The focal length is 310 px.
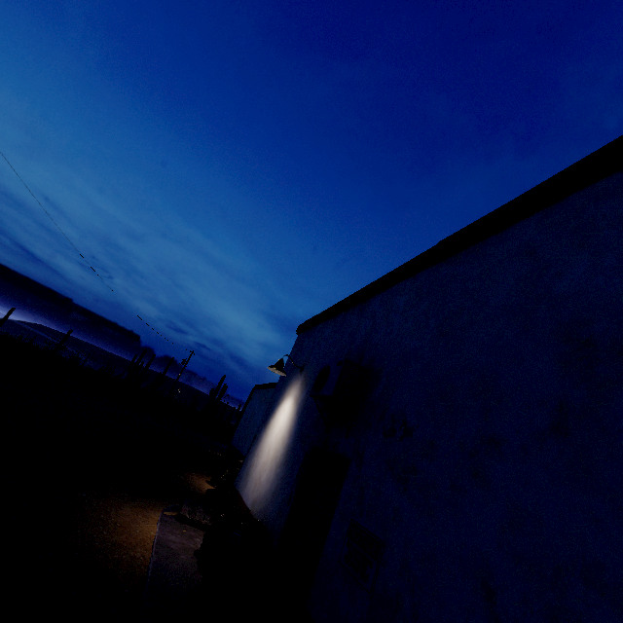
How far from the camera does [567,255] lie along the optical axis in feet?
7.92

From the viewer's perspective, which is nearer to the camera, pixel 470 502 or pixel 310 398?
pixel 470 502

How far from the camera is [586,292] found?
84.2 inches

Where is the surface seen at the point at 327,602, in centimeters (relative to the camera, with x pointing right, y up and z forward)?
(15, -267, 287)

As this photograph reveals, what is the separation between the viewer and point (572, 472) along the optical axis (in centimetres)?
172

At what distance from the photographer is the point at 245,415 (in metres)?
17.6

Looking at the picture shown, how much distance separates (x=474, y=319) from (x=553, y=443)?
4.29 ft

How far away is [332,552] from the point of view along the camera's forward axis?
3.14 metres

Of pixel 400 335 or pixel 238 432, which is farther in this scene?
pixel 238 432

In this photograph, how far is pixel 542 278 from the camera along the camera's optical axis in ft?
8.23

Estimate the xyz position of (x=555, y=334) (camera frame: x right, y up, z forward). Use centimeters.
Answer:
(171, -16, 219)

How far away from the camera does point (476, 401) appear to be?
2496mm

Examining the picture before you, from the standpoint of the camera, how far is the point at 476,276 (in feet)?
10.6

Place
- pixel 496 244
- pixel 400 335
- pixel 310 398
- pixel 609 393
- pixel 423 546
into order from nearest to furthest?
pixel 609 393
pixel 423 546
pixel 496 244
pixel 400 335
pixel 310 398

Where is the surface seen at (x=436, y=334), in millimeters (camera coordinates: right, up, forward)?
(1349, -247, 3359)

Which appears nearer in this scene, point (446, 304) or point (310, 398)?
point (446, 304)

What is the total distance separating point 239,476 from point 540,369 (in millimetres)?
6891

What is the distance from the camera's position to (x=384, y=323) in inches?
179

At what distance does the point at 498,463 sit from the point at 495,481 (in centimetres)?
11

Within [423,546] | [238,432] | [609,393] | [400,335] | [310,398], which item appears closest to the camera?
[609,393]

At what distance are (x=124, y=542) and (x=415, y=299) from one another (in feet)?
17.9

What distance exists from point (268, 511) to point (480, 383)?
13.4 ft

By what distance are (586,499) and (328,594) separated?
245 cm
